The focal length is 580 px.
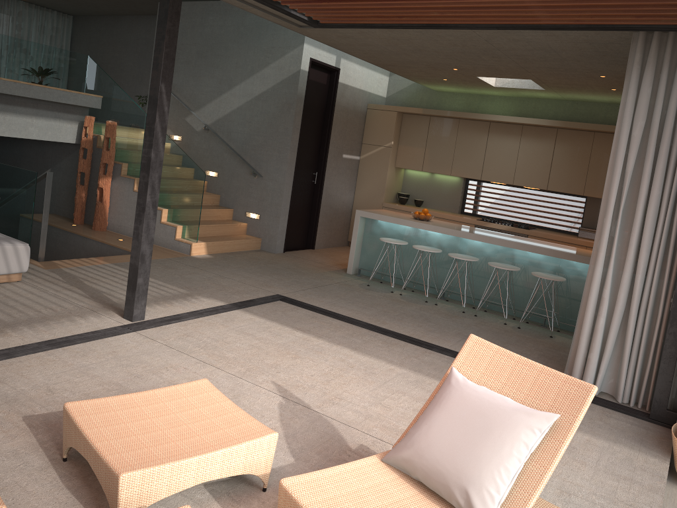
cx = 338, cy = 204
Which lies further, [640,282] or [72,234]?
[72,234]

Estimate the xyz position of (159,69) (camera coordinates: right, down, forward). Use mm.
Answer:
(-1444, -1087, 4700)

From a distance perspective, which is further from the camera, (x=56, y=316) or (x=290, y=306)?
(x=290, y=306)

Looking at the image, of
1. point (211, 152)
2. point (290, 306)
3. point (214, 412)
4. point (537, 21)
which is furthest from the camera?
point (211, 152)

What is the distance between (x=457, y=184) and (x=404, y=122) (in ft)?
4.69

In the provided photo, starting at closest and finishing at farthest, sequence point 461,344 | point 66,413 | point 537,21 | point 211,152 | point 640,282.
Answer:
point 66,413, point 537,21, point 640,282, point 461,344, point 211,152

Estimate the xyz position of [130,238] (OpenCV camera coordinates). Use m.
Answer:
(-2.98, 0.48, 8.37)

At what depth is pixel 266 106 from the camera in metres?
8.93

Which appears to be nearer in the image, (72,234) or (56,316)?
(56,316)

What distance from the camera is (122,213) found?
8.56m

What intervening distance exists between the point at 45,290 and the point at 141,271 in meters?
1.22

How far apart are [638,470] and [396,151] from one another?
7158mm

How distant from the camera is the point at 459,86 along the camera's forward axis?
9.25 meters

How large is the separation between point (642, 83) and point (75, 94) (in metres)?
7.34

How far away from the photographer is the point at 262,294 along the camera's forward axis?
6373 mm

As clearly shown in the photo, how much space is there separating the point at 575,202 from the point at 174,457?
8.09m

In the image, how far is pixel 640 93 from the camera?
15.1 feet

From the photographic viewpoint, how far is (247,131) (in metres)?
9.13

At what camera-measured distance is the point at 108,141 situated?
8.59 metres

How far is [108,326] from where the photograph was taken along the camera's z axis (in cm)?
469

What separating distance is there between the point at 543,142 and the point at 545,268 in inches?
109

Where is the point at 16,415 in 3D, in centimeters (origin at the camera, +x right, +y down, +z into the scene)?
(-175, 114, 317)

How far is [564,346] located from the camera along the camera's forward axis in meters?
6.05
